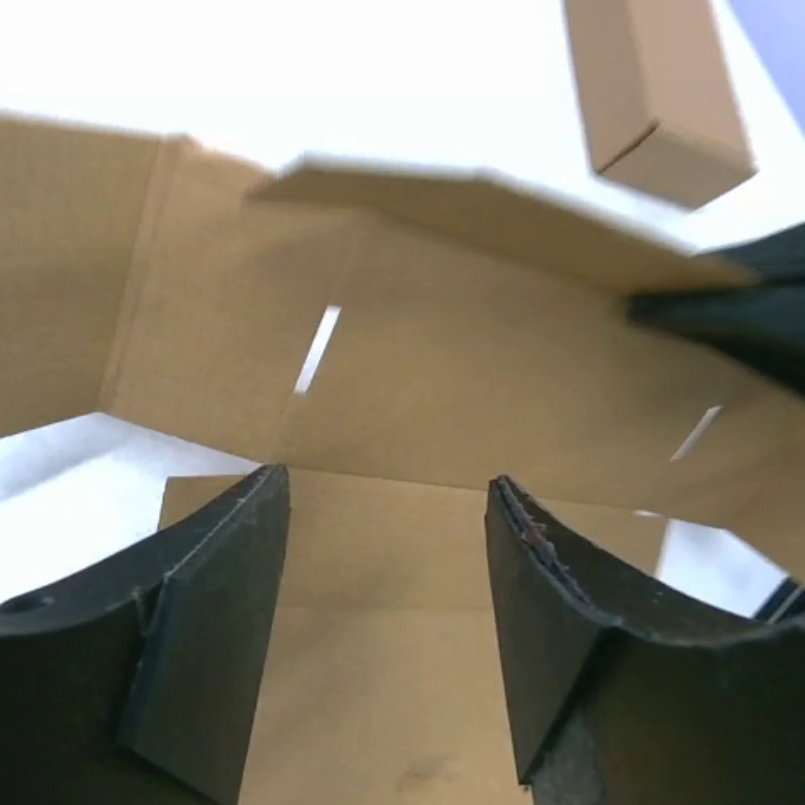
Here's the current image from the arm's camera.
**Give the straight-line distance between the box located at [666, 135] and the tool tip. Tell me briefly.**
Measured from the fingertips, the box located at [666, 135] is 328 mm away.

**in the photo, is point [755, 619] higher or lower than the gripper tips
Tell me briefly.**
Point [755, 619] is lower in the photo.

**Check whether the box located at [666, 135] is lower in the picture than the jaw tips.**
No.

